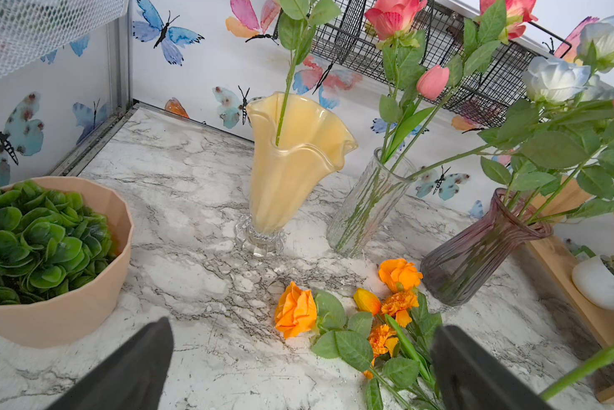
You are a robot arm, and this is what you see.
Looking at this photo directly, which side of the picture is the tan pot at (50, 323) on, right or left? left
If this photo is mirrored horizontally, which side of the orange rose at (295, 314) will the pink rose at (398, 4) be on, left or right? left
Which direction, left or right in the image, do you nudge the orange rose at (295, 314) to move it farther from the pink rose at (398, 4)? left
